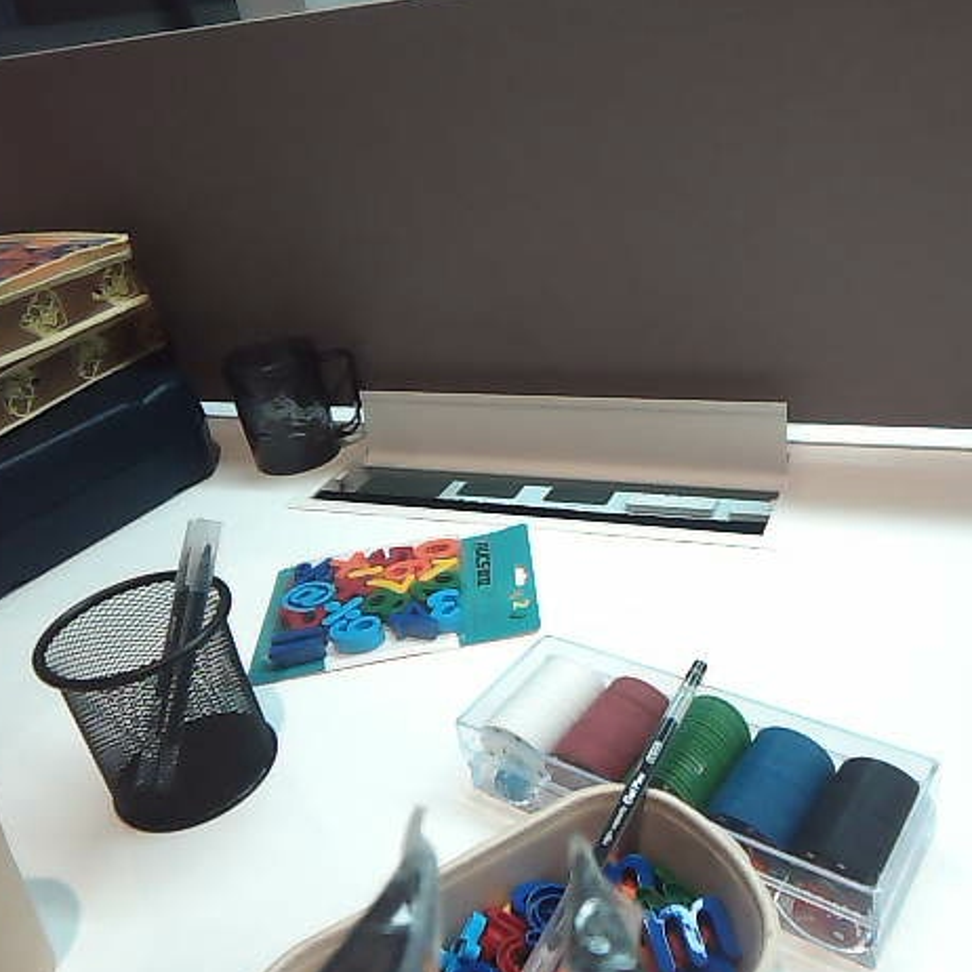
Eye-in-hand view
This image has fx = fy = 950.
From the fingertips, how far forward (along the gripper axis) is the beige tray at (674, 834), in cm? 19.4
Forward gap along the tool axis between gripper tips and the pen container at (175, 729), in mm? 262
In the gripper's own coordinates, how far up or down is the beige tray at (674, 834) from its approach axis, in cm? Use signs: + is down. 23.4
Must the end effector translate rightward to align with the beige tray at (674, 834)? Yep
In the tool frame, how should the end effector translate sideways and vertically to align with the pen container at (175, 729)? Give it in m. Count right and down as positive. [-0.190, 0.250]
